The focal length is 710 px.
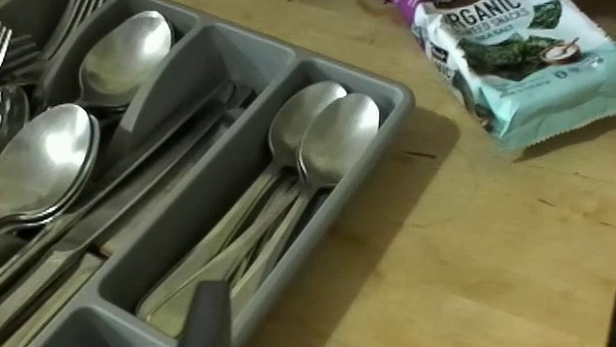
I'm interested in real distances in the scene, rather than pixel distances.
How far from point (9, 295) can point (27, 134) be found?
95 millimetres

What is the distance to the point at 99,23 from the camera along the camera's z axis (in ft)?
1.41

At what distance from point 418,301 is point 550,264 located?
72mm

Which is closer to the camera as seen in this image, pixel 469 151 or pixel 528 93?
pixel 528 93

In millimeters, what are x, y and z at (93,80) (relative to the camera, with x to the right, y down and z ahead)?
(-122, -53, 405)

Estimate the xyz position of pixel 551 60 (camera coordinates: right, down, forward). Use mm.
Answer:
(134, -62, 401)

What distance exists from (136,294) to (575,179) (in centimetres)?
24.4

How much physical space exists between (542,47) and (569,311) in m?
0.15

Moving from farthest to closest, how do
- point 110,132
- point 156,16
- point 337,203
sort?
point 156,16, point 110,132, point 337,203

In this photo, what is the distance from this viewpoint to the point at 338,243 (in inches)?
14.40

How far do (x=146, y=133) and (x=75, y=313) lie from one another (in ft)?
0.43

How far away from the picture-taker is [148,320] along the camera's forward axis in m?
0.31

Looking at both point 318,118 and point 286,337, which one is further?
point 318,118

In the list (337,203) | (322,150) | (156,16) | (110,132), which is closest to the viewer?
(337,203)

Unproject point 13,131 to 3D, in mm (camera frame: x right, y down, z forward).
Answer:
(-159, -22, 380)

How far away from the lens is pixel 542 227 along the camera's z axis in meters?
0.37

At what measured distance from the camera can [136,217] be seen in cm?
34.4

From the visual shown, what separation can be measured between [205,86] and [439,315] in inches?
7.48

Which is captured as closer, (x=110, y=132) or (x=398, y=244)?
(x=398, y=244)

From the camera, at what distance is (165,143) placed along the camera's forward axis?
38.8 cm

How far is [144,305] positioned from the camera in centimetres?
31.9

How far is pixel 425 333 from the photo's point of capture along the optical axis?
0.33 metres

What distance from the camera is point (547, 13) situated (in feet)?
1.41
